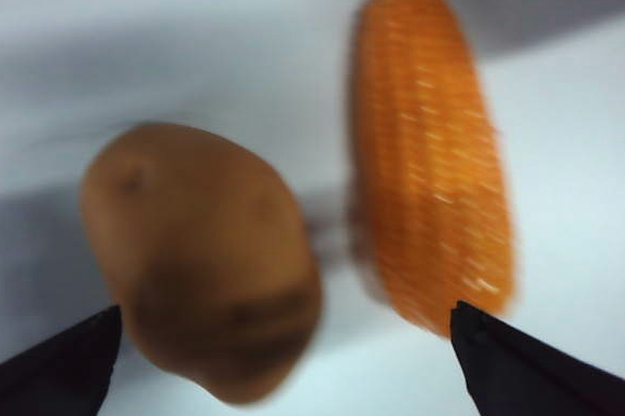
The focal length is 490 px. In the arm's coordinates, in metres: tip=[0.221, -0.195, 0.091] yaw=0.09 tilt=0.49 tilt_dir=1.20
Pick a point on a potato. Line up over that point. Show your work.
Potato: at (206, 259)
Where the gripper would land: (272, 312)
Error right in the picture ≈ -0.022 m
Error up in the picture ≈ 0.017 m
Picture right, in the arm's axes = (cos(yaw), sin(yaw)) = (cos(0.09), sin(0.09)) = (0.996, 0.090)
Picture up, in the arm's axes = (-sin(yaw), cos(yaw)) = (-0.090, 0.996)
Move = error right × picture right + error up × picture up = -0.022 × (0.996, 0.090) + 0.017 × (-0.090, 0.996) = (-0.023, 0.015) m
Target = tip + move = (0.221, -0.195) + (-0.023, 0.015) = (0.198, -0.180) m
Length of the move = √((-0.023)² + 0.015²) = 0.027 m
Lined up before the move (within 0.02 m)? 0.027 ≥ 0.02, so no
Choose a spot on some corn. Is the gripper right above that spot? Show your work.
Corn: at (432, 178)
Where the gripper would land: (272, 312)
Error right in the picture ≈ 0.061 m
Error up in the picture ≈ 0.046 m
Picture right, in the arm's axes = (cos(yaw), sin(yaw)) = (cos(0.09), sin(0.09)) = (0.996, 0.090)
Picture up, in the arm's axes = (-sin(yaw), cos(yaw)) = (-0.090, 0.996)
Move = error right × picture right + error up × picture up = 0.061 × (0.996, 0.090) + 0.046 × (-0.090, 0.996) = (0.057, 0.051) m
Target = tip + move = (0.221, -0.195) + (0.057, 0.051) = (0.278, -0.144) m
Length of the move = √(0.057² + 0.051²) = 0.076 m
Lined up (within 0.02 m)? 0.076 ≥ 0.02, so no
